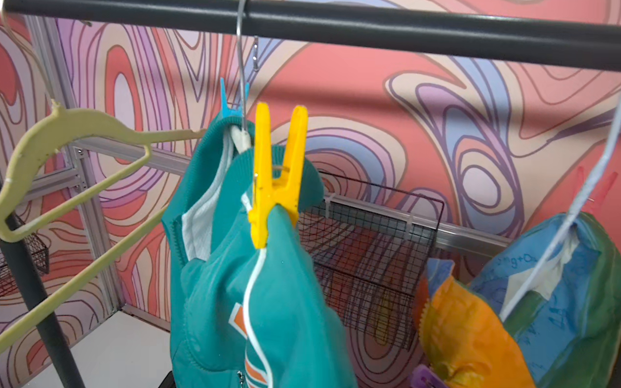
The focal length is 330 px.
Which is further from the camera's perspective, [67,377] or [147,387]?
[147,387]

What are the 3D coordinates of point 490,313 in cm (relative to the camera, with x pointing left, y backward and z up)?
(-9.4, -16.5, -5.9)

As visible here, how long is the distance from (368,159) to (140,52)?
1.513 feet

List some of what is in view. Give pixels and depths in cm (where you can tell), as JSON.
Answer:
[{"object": "rainbow jacket", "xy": [535, 326], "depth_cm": 24.9}, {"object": "yellow clothespin", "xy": [263, 173]}, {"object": "pink clothespin", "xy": [608, 183]}]

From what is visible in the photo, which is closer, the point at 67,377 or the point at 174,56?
the point at 67,377

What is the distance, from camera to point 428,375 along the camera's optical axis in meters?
0.157

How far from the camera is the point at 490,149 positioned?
18.00 inches

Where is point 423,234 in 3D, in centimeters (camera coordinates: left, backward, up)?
(-17.2, -49.3, -6.0)

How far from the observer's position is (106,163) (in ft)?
2.510

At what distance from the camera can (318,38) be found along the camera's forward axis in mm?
207

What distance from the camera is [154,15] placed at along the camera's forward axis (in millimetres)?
229

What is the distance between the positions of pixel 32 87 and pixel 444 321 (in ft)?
2.777

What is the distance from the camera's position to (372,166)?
1.754 feet

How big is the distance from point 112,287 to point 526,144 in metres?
1.009

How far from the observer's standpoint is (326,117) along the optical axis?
0.545 m

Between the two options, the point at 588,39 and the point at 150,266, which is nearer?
the point at 588,39

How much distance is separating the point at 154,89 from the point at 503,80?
590 millimetres

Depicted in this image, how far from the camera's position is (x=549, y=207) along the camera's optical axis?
0.447m
